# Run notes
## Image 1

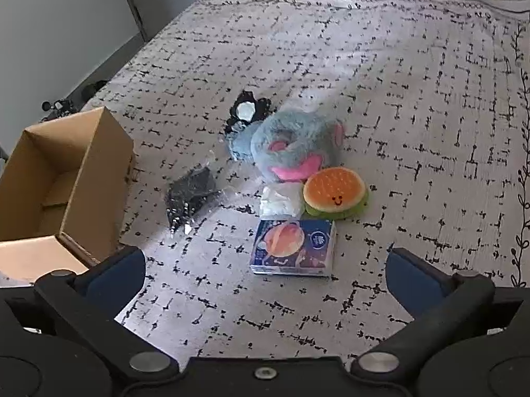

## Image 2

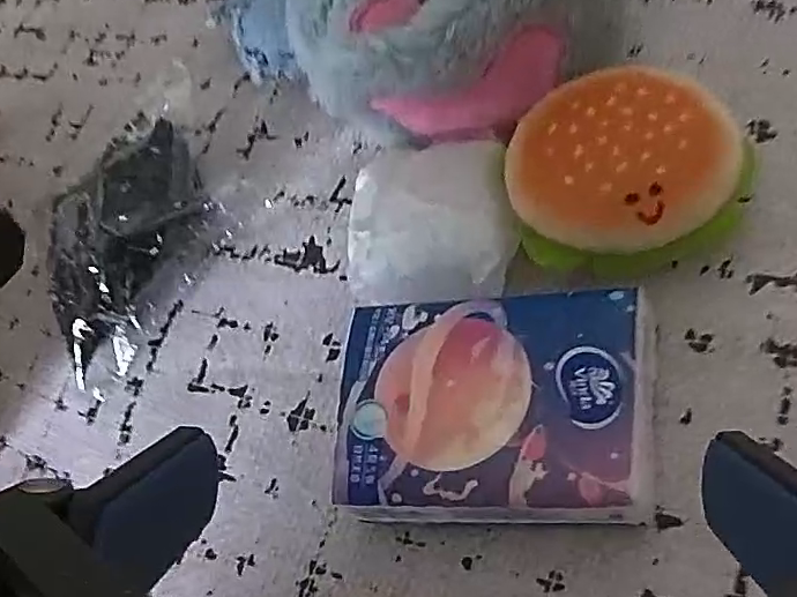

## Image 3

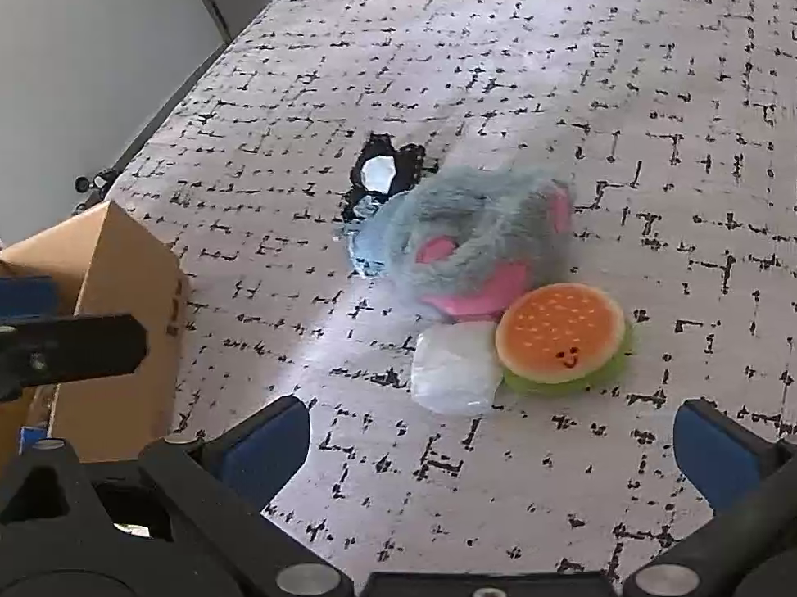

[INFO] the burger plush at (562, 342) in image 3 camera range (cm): 27.3
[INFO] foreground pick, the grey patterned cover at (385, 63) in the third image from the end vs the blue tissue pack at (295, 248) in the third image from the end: blue tissue pack
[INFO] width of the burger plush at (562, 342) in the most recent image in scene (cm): 6.2
